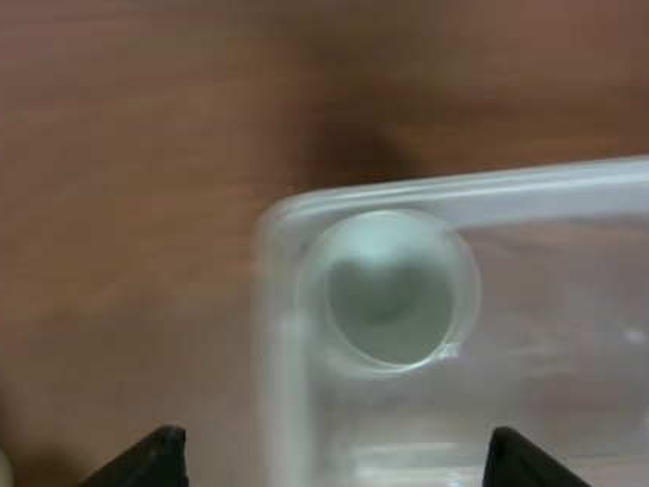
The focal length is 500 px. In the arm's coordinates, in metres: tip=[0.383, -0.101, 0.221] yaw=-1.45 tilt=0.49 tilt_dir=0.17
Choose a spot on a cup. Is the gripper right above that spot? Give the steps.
Cup: pixel (390, 292)
Where the gripper would land: (332, 342)
Error right in the picture: about 0.037 m
Error up in the picture: about 0.033 m
Picture right, in the arm's axes = (cos(yaw), sin(yaw)) = (cos(-1.45), sin(-1.45)) = (0.121, -0.993)
Picture up, in the arm's axes = (-sin(yaw), cos(yaw)) = (0.993, 0.121)
Move = error right * picture right + error up * picture up = 0.037 * (0.121, -0.993) + 0.033 * (0.993, 0.121) = (0.037, -0.033) m
Goal = tip + move = (0.383, -0.101) + (0.037, -0.033) = (0.420, -0.134) m
Length of the move = sqrt(0.037^2 + (-0.033)^2) = 0.050 m
Lined up (within 0.02 m)? 0.050 >= 0.02, so no
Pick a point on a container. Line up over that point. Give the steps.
Container: pixel (632, 354)
Where the gripper would land: (332, 342)
Error right in the picture: about 0.193 m
Error up in the picture: about -0.004 m
Picture right, in the arm's axes = (cos(yaw), sin(yaw)) = (cos(-1.45), sin(-1.45)) = (0.121, -0.993)
Picture up, in the arm's axes = (-sin(yaw), cos(yaw)) = (0.993, 0.121)
Move = error right * picture right + error up * picture up = 0.193 * (0.121, -0.993) + (-0.004) * (0.993, 0.121) = (0.019, -0.192) m
Goal = tip + move = (0.383, -0.101) + (0.019, -0.192) = (0.402, -0.293) m
Length of the move = sqrt(0.019^2 + (-0.192)^2) = 0.193 m
Lined up before the move (within 0.02 m)? 0.193 >= 0.02, so no
